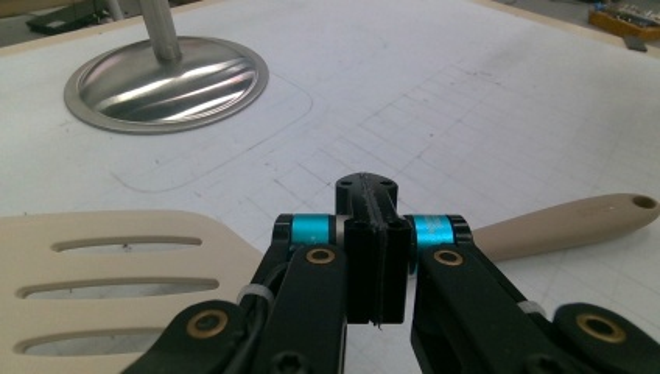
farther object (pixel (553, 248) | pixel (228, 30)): Pixel (228, 30).
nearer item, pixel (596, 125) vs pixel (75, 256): Pixel (75, 256).
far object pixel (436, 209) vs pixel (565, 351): Pixel (436, 209).
